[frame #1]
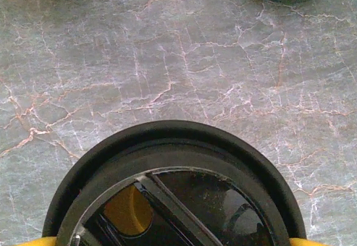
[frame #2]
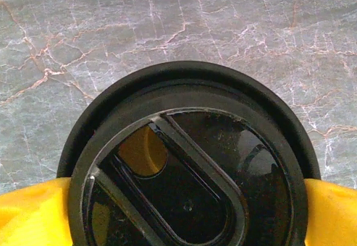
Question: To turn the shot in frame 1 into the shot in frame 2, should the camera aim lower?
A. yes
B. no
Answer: A

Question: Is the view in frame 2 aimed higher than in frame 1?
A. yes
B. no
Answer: B

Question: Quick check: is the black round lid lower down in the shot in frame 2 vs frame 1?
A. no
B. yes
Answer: A

